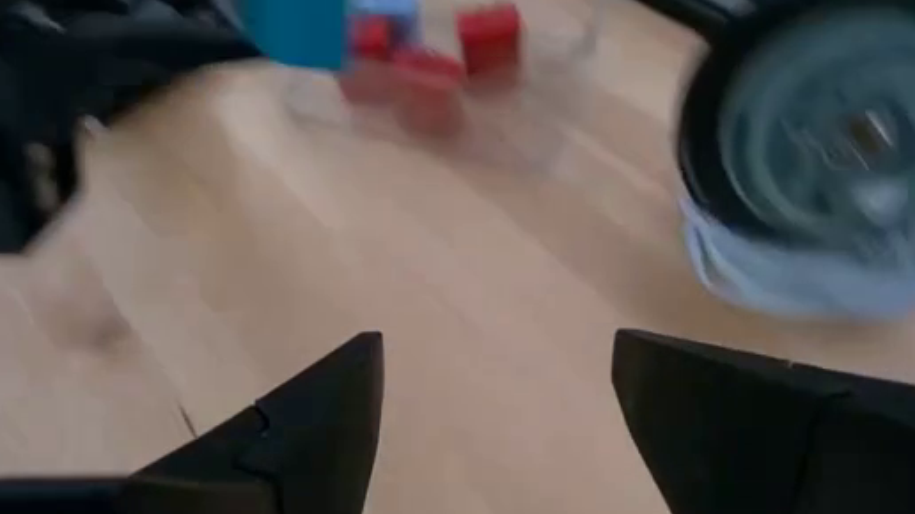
Prompt: Moving the teal block at pixel 298,2 horizontally to reach the red blocks at pixel 490,36: right or left?
Response: right

Prompt: The teal block at pixel 298,2 is the goal; which way does the red blocks at pixel 490,36 move relative to the camera: farther or closer?
Response: closer

